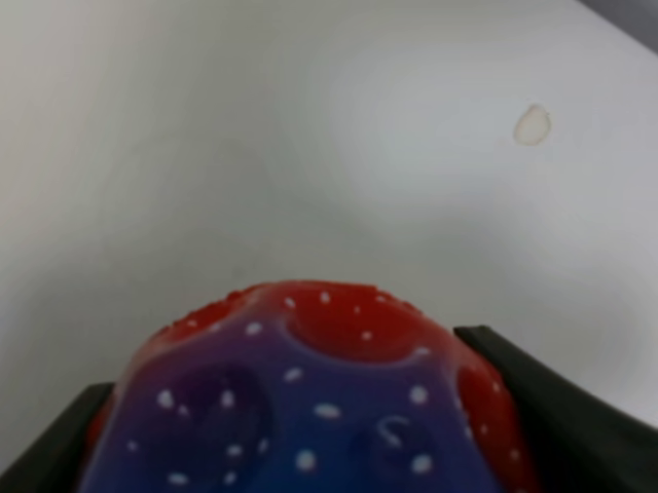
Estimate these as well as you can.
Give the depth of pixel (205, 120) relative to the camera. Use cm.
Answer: ~14.0cm
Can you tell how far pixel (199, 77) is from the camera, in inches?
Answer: ~5.6in
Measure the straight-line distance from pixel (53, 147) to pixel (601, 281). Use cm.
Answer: ~12.2cm
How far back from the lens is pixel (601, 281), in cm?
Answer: ~13.7cm
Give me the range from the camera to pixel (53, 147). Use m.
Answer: ~0.135m
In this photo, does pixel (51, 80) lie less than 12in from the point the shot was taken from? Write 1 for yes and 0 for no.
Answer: 1
